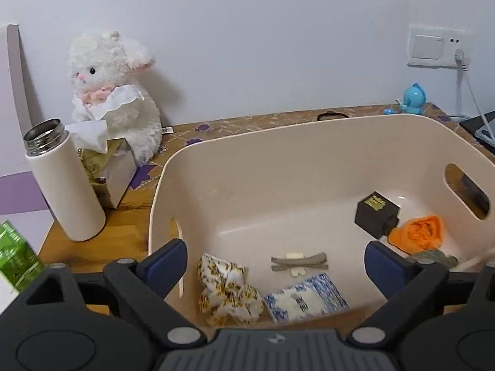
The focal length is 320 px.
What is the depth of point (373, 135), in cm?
34.4
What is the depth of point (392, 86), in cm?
62.9
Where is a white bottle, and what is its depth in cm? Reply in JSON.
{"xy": [52, 157], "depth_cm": 28.3}
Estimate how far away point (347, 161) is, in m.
0.355
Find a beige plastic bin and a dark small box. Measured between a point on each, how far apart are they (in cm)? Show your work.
Beige plastic bin: at (249, 198), depth ≈ 35.1 cm
Dark small box: at (376, 212), depth ≈ 33.2 cm
Gap in the image plane ≈ 14.0 cm
Depth gap = 35.1 - 33.2 = 1.9 cm
Straight-line distance = √(gap in the image plane² + depth gap²) = √(14.0² + 1.9²) = 14.1 cm
